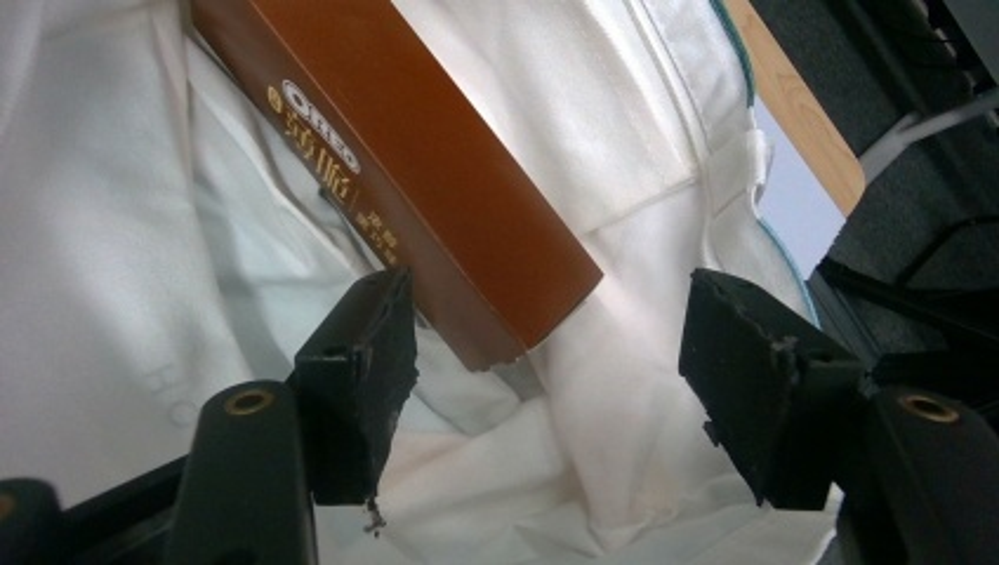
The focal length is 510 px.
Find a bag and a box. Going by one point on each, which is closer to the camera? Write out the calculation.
Bag: at (116, 293), depth ≈ 15.0 cm
Box: at (401, 151), depth ≈ 17.5 cm
Comparison: 15.0 < 17.5
Closer: bag
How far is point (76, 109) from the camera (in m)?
0.16
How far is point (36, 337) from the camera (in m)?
0.13
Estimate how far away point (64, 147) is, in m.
0.15
